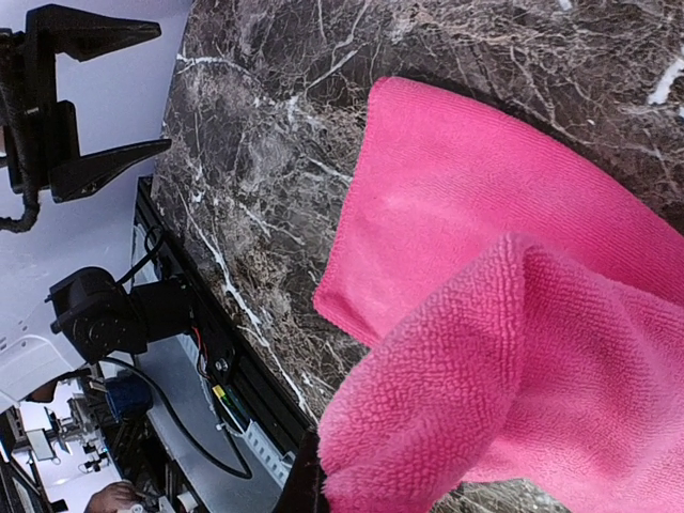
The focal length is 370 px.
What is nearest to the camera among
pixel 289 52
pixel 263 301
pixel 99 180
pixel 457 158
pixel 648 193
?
pixel 648 193

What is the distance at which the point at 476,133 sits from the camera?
14.6 centimetres

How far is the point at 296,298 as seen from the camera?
10.44 inches

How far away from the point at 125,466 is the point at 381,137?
3.633 metres

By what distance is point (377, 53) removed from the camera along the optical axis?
0.184m

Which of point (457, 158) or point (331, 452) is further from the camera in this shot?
point (457, 158)

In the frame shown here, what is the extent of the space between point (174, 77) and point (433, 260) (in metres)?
0.362

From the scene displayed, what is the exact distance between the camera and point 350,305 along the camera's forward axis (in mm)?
217

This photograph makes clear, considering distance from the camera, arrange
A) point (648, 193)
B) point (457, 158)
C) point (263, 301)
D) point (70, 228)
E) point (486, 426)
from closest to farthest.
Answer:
point (486, 426)
point (648, 193)
point (457, 158)
point (263, 301)
point (70, 228)

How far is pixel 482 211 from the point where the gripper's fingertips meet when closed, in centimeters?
11.3

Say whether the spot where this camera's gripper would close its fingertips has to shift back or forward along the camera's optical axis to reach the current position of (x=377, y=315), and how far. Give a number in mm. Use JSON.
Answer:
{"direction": "forward", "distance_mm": 112}

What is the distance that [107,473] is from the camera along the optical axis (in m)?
2.690

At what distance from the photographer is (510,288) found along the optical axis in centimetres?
8.3

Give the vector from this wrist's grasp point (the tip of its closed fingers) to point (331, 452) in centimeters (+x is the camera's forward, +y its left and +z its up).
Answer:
(-1.8, 0.0, 0.7)

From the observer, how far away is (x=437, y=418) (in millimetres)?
74

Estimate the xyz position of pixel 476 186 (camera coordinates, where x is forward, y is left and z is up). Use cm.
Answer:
(15.2, -6.4, 3.1)

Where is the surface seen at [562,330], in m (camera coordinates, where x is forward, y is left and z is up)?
(0.091, -0.067, -0.021)

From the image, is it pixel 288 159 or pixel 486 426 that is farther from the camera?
pixel 288 159

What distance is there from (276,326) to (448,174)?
0.615 feet

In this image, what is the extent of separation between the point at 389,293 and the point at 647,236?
0.433ft

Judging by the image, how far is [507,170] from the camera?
0.462 feet

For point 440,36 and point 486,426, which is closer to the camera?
point 486,426

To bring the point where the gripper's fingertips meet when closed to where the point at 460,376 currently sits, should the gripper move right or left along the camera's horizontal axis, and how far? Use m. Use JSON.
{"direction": "right", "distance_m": 0.029}

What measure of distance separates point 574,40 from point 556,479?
0.173 m

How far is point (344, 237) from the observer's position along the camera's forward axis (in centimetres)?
21.2

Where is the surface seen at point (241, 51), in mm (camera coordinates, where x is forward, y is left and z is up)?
(268, 76, 172)

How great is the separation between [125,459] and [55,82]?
3516 millimetres
